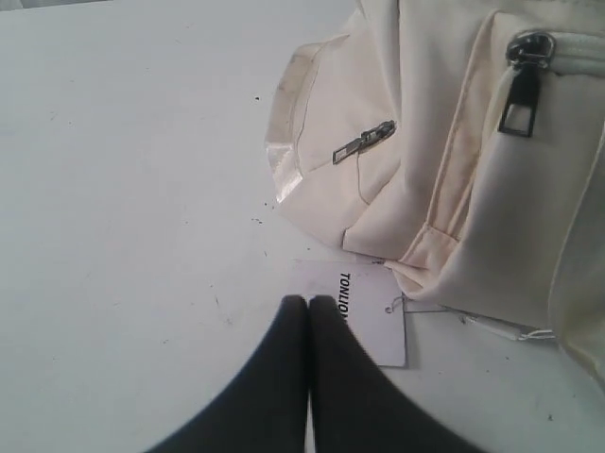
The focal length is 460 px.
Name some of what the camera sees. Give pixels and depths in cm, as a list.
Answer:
- white paper label [365,316]: 24.1 cm

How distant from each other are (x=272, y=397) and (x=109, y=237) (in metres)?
0.26

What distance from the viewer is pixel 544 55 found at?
136 mm

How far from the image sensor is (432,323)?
0.24 m

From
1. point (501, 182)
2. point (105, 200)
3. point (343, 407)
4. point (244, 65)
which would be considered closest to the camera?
point (343, 407)

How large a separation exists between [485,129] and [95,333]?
0.700 feet

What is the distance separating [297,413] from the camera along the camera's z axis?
69mm

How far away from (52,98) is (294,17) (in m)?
0.28

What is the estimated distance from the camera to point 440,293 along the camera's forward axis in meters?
0.20

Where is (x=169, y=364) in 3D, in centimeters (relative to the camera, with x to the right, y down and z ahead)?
(-6.5, 7.8, 23.0)

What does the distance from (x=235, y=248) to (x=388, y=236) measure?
104mm

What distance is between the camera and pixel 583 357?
175 millimetres

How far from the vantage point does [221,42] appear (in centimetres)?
51.1

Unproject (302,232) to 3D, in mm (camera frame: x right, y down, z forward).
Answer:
(1, 17, 288)

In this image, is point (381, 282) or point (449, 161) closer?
point (449, 161)

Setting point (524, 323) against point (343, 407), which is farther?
point (524, 323)

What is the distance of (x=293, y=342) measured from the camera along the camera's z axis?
91 mm

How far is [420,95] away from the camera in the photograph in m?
0.18
